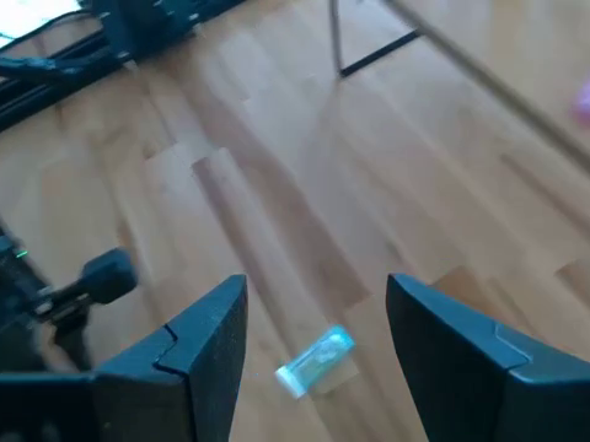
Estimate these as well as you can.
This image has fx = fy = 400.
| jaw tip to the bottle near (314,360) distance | 0.24 meters |
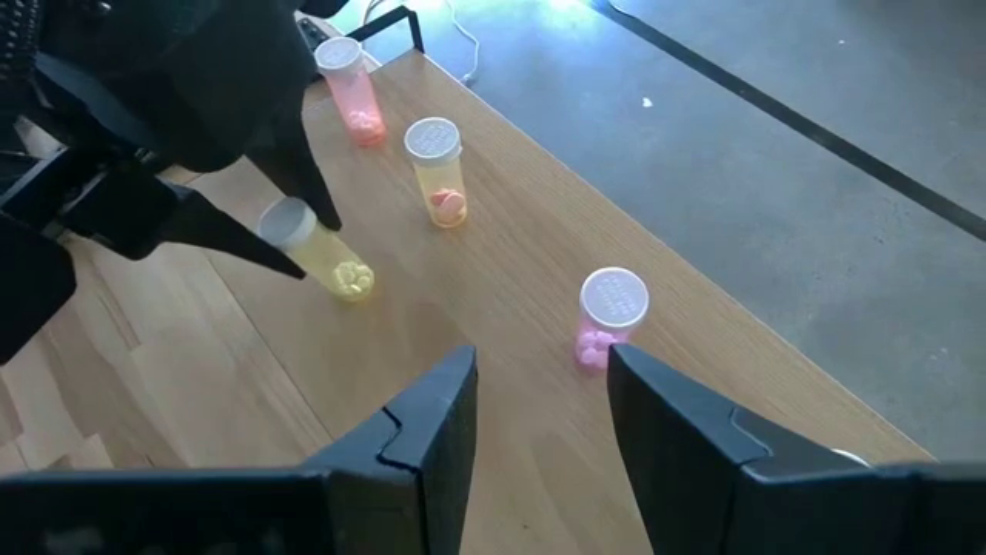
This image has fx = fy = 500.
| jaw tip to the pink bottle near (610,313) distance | 0.09 meters |
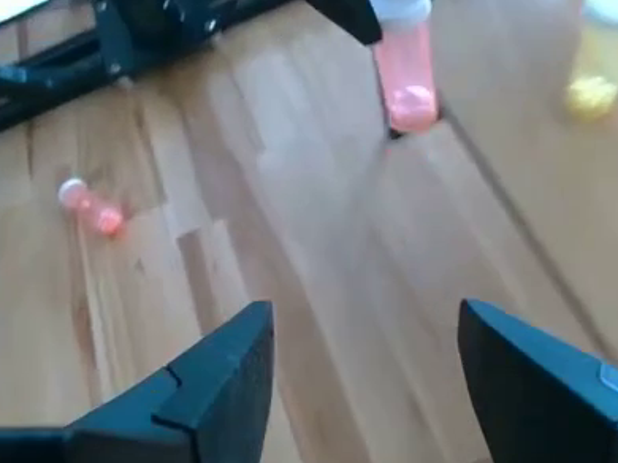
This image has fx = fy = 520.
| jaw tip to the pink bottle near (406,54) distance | 0.15 meters |
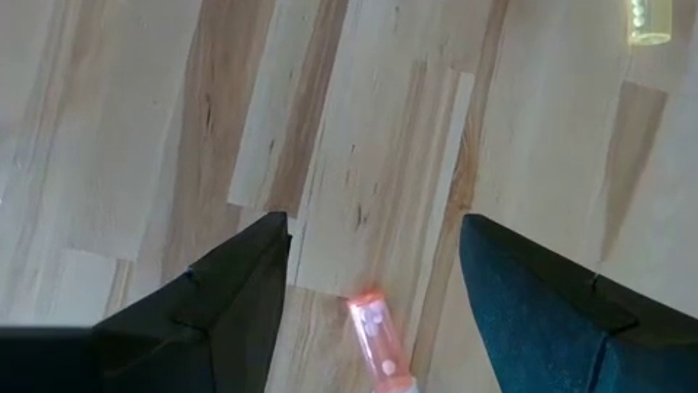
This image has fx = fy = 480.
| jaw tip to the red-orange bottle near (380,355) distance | 0.21 meters |
